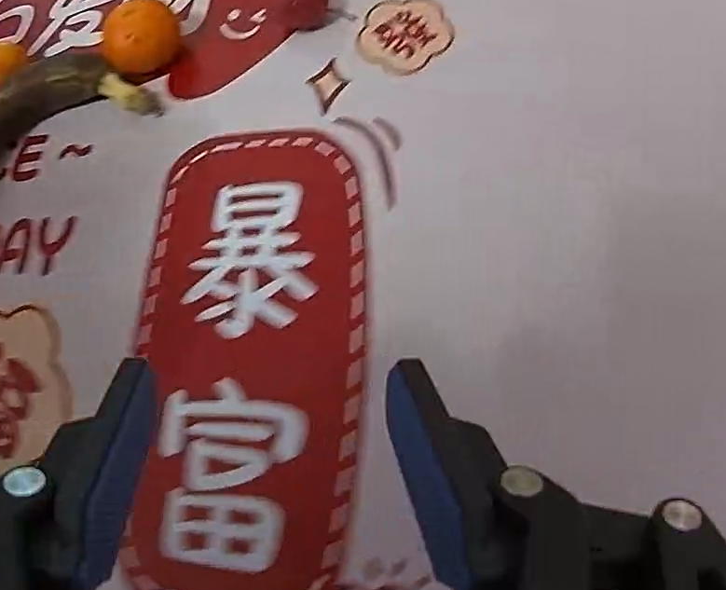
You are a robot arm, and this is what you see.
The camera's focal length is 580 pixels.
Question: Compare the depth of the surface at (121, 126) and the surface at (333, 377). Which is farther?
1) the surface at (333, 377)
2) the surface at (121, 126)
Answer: 2) the surface at (121, 126)

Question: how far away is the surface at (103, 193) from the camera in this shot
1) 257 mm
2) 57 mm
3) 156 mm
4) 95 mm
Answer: 1) 257 mm

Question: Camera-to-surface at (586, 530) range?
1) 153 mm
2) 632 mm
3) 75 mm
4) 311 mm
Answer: 3) 75 mm

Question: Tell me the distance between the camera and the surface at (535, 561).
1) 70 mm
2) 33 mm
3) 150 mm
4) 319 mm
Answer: 1) 70 mm

